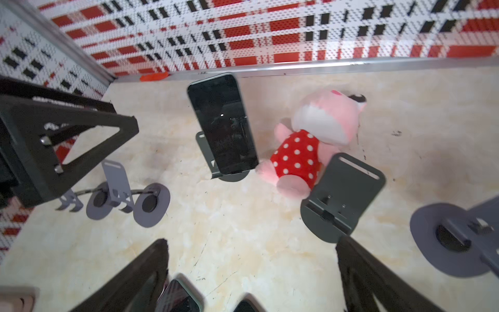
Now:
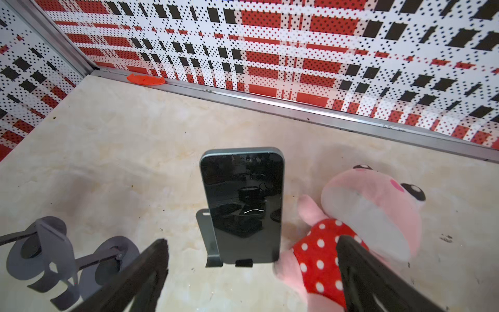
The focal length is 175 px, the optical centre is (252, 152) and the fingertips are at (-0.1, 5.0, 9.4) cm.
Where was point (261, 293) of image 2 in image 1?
[254, 197]
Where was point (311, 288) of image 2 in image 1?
[281, 174]
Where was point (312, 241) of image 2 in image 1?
[281, 147]
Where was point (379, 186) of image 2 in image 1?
[322, 95]
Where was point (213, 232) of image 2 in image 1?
[208, 148]
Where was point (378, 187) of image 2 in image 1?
[321, 96]
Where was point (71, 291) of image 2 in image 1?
[129, 205]
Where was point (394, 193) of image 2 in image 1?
[332, 97]
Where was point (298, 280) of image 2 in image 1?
[272, 172]
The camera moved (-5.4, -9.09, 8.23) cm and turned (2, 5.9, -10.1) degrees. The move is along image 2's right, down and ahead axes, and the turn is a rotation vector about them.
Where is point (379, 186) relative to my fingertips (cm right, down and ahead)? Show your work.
In image 1: (322, 95)
Lens distortion: small, but non-square pixels can throw off triangulation
Estimated depth: about 19.8 cm
Right of the camera: about 14.4 cm
Down from the camera: about 3.7 cm
From the fingertips = (right, down, depth) - fingertips = (14.4, 3.7, 19.8) - (-0.1, 5.0, 9.4) = (14.5, -1.3, 10.4) cm
Between the fingers? no
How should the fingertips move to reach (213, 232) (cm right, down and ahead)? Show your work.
In image 1: (208, 148)
Lens distortion: small
With the camera's turn undone = (208, 148) rotated by (-2, -5.9, 10.1) degrees = (189, 145)
Shift in y = 145 - 232 = -87 px
Pixels from centre = 145 - 152 = -7 px
Depth = (focal length * move down - pixels from centre * move ahead) / shift = (175 * (-9.09) - (-7) * 8.23) / (-87) = (-1590.75 - (-57.61)) / (-87) = -1533.14 / (-87) = 17.6 cm
Right of the camera: about -4.0 cm
Down from the camera: about 7.6 cm
From the fingertips = (right, down, depth) - fingertips = (-4.0, 7.6, 17.6) - (-0.1, 5.0, 9.4) = (-3.9, 2.6, 8.2) cm
Between the fingers? no
